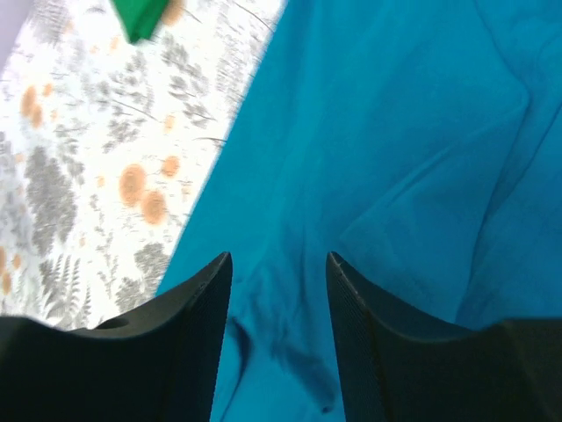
For the surface at x=414, y=37 and the surface at x=46, y=265, which is farther from the camera?
=> The surface at x=46, y=265 sits farther back.
Tell me how far it is between the surface at x=280, y=292 and the surface at x=327, y=103.
=> 11.2cm
Depth estimate for the surface at x=219, y=299, please.
=> Somewhere near 11.8cm.
Can you see whether the surface at x=377, y=201 or the surface at x=486, y=294 is farther from the camera?
=> The farther one is the surface at x=377, y=201.
The surface at x=486, y=294 from the surface at x=219, y=299, distance?
=> Best guess: 12.2cm.
Give me the direct distance from the surface at x=377, y=201 to the surface at x=414, y=37.
=> Around 8.6cm, point to point.
the camera and the surface at x=327, y=103 less than 10cm apart?
=> No
Quick one: depth of the surface at x=280, y=292?
=> The camera is 19.6cm from the surface at x=280, y=292.
